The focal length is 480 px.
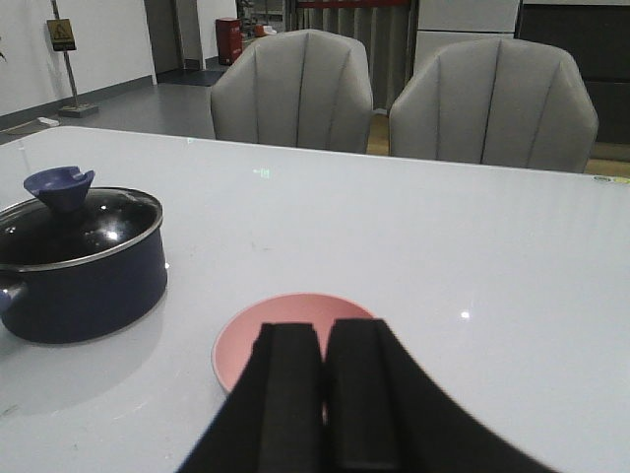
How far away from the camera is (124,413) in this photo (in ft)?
1.258

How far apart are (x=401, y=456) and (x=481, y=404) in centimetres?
35.3

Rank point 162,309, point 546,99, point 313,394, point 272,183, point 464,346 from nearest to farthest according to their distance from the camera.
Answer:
point 313,394 → point 464,346 → point 162,309 → point 272,183 → point 546,99

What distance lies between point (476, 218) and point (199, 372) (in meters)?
0.443

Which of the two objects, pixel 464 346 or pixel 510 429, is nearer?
pixel 510 429

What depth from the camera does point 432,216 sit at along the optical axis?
68.9 centimetres

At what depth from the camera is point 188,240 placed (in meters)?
0.633

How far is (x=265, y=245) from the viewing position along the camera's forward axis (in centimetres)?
61.9

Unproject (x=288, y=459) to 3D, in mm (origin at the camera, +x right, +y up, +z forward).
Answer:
(-3, -35, 72)

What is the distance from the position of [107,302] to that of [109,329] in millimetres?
32

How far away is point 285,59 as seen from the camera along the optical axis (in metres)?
1.414

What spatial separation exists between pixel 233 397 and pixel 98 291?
1.271ft

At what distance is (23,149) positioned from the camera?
969 mm

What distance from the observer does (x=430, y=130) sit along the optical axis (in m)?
1.258

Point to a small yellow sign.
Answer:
(59, 34)

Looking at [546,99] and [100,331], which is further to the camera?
[546,99]

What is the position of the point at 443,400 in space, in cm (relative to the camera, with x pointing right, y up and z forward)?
(2.2, -2.9, 8.1)

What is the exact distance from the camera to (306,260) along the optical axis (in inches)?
23.08
